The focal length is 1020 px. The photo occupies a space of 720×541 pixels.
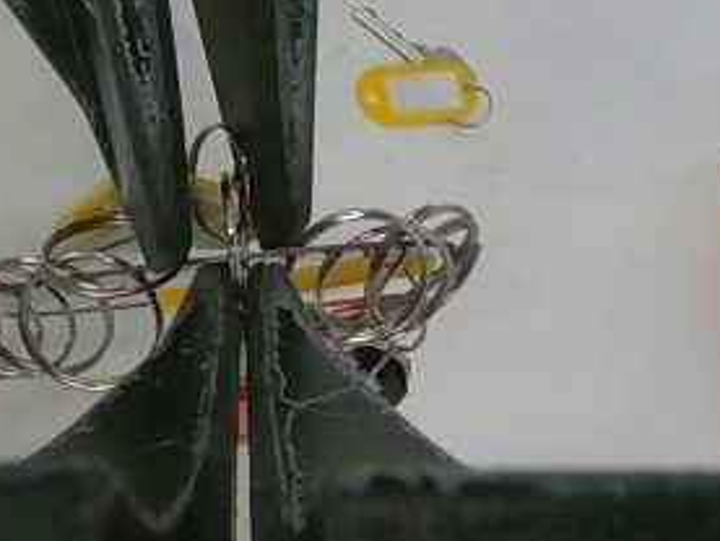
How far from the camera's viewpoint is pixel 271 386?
0.10m

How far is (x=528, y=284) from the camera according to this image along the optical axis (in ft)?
1.20

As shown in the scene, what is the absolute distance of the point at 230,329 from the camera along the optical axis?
0.379 ft

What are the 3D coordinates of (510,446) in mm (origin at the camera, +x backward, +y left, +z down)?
(-346, -48, 56)

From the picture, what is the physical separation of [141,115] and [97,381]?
17.0 cm

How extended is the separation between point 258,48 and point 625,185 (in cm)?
29.3

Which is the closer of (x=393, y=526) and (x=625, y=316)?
(x=393, y=526)

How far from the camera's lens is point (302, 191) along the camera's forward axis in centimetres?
14.0

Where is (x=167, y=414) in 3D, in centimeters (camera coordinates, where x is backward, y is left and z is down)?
(-8.9, 1.7, 1.2)

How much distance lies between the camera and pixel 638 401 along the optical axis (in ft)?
1.23

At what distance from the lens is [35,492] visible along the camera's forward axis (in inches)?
1.30

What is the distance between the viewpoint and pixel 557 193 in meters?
0.38

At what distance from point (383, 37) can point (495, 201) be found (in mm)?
72

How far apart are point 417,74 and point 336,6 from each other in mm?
38

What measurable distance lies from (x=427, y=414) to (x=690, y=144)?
0.568 feet

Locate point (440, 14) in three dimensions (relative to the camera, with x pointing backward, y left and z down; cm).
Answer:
(-38.1, -3.0, -9.7)

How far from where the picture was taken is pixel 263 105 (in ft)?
0.44

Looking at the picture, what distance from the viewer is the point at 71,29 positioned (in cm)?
14.7

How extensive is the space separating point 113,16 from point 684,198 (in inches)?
13.12
